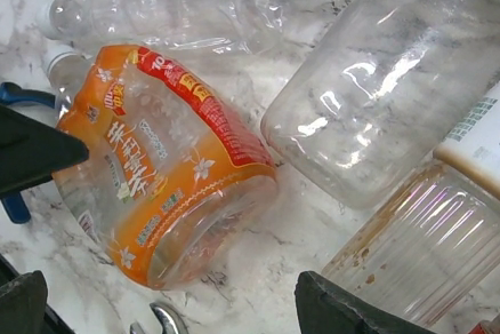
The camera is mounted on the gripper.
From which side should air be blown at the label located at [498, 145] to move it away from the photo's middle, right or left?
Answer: left
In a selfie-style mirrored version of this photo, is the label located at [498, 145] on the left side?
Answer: yes
